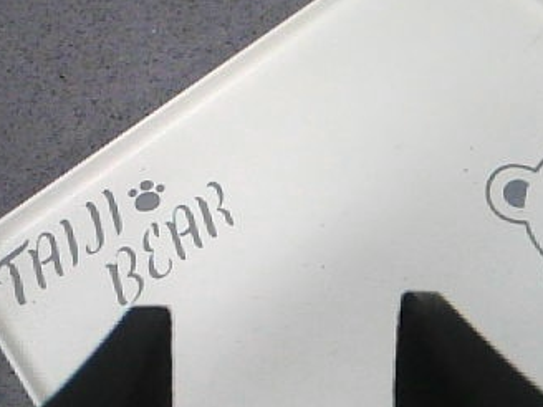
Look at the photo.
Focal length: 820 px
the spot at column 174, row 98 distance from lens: 19.9 inches
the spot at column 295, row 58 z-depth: 19.6 inches
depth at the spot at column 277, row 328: 17.3 inches
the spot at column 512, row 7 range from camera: 19.4 inches
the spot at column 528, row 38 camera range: 19.1 inches
